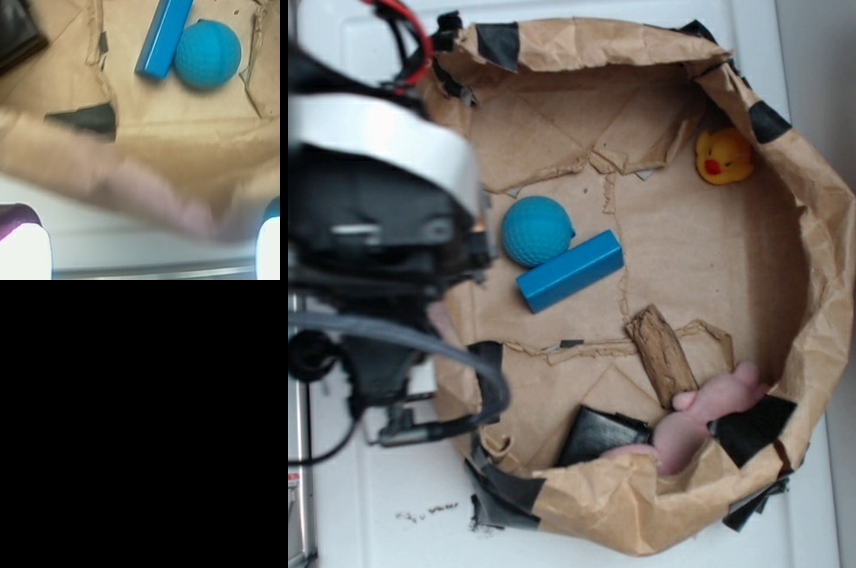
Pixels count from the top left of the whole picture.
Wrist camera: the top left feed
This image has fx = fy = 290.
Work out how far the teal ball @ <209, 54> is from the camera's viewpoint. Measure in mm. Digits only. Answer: 164
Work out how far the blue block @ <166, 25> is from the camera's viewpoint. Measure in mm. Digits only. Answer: 168
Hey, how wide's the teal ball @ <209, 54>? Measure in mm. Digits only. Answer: 38
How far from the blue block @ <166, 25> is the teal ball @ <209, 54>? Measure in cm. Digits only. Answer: 3.0
